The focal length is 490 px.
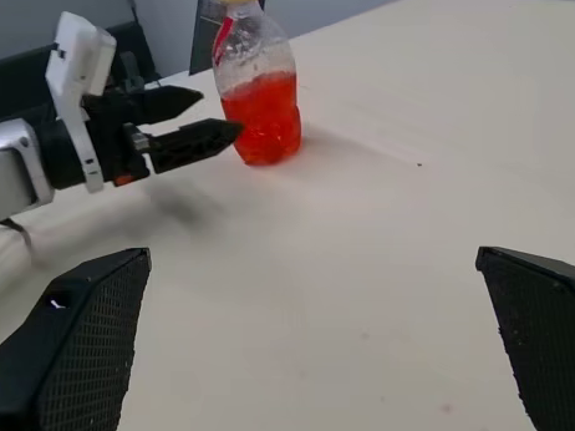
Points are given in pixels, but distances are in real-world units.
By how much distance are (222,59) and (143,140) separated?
9.6 cm

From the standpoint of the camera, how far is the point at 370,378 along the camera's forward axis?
9.63 inches

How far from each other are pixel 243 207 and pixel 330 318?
0.139 m

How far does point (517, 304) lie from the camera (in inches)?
3.62

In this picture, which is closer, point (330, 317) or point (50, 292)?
point (50, 292)

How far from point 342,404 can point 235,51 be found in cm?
26.7

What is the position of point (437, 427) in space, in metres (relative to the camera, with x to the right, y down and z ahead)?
(0.066, 0.094, 0.218)

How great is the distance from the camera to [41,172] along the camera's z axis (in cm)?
32.6

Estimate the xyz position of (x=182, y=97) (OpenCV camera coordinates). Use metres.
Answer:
(-0.085, -0.095, 0.395)

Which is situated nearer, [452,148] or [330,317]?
[330,317]

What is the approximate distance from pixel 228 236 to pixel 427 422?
191 mm

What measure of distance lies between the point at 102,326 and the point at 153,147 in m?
0.285

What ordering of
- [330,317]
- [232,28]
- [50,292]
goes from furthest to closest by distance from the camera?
[232,28] > [330,317] > [50,292]

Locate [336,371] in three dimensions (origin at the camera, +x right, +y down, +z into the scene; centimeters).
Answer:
(2.5, 8.0, 25.1)

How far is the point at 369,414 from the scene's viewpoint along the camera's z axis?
229 millimetres

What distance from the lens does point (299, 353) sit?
10.41 inches

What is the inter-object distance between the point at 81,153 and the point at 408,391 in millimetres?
251

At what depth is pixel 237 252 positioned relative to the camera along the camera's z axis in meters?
0.343

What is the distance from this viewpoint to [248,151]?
42.9 cm

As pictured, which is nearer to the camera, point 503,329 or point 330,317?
point 503,329

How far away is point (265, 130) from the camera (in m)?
0.415

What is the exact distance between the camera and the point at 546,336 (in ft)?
0.267

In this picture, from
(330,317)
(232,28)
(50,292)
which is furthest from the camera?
(232,28)
